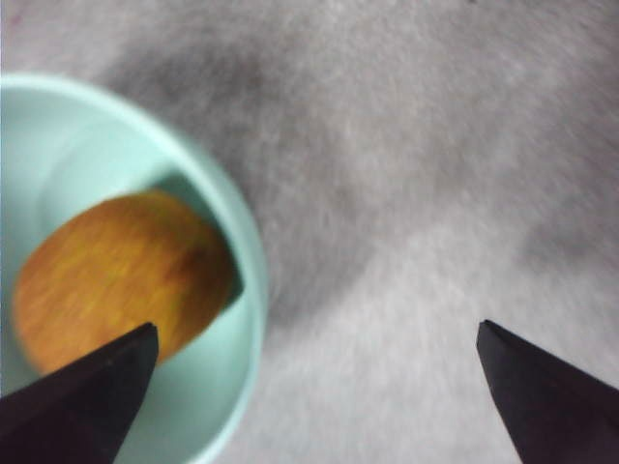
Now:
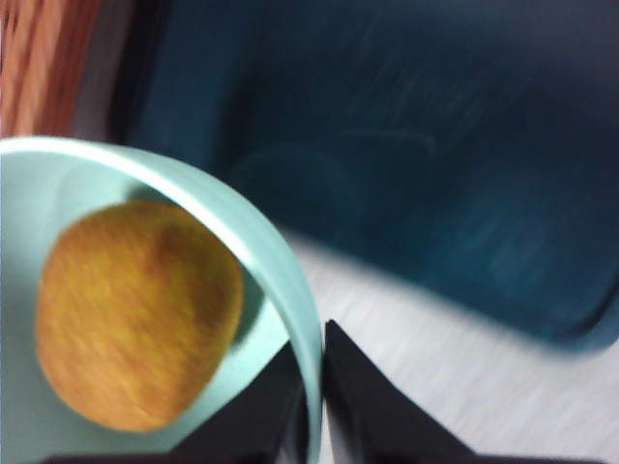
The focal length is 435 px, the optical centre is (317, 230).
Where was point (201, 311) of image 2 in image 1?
moved
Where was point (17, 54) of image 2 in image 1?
out of view
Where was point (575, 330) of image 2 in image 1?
out of view
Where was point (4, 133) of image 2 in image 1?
out of view
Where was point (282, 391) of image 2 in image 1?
on the gripper
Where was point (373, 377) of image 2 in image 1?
on the gripper
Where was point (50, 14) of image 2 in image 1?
out of view
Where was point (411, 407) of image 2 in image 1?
on the gripper
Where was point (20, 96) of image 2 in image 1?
out of view
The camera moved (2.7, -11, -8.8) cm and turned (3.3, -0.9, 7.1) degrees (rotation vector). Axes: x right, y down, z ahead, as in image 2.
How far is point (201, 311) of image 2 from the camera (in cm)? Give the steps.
Match in image 1: it moved, so can't triangulate
Depth by eye ≈ 11.9 cm
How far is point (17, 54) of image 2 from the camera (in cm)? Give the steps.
Match in image 1: out of view, so can't triangulate
Depth by eye ≈ 16.4 cm
